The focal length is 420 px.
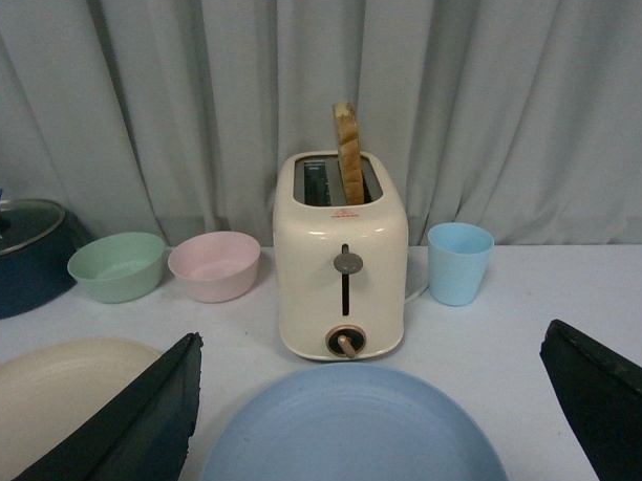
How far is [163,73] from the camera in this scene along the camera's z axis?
0.454 m

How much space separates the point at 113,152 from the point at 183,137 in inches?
3.81

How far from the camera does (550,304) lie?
496 mm

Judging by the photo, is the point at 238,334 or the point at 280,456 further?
the point at 238,334

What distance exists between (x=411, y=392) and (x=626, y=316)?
0.970 feet

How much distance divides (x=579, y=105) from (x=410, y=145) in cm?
19.9

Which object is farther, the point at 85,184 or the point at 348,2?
the point at 85,184

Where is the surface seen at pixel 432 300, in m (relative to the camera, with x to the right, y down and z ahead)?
(0.136, 0.073, 0.507)

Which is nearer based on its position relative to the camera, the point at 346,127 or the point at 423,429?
the point at 423,429

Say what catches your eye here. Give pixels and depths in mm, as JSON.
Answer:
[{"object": "blue plate", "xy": [352, 431], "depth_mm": 350}]

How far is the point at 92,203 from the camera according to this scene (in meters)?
0.569

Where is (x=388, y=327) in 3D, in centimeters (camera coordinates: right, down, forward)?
(6.5, 8.4, 40.1)

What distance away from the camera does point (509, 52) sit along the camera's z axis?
0.438 meters

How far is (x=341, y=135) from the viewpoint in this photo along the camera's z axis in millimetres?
390

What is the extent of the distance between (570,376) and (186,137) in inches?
19.03

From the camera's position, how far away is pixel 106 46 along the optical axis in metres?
0.462

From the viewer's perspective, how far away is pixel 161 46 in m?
0.438

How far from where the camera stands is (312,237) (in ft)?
1.148
